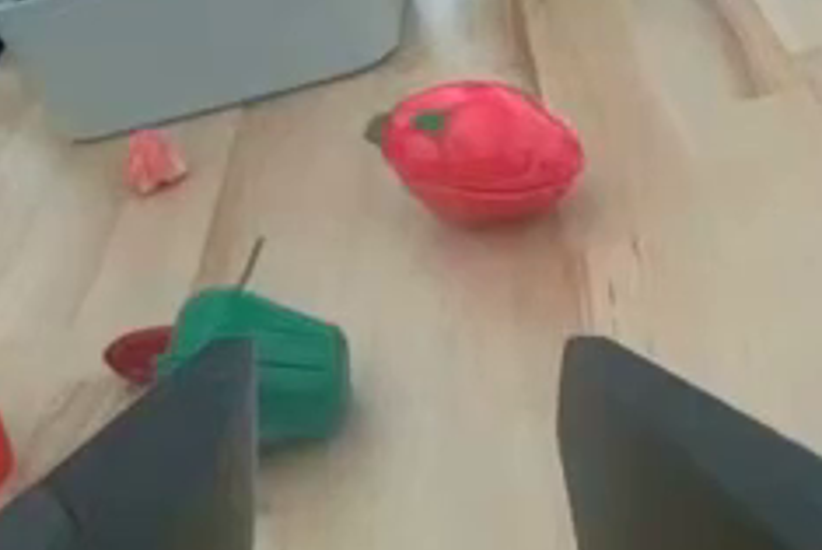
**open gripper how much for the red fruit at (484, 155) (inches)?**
2.0 in.

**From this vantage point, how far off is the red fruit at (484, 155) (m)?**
0.369 m.

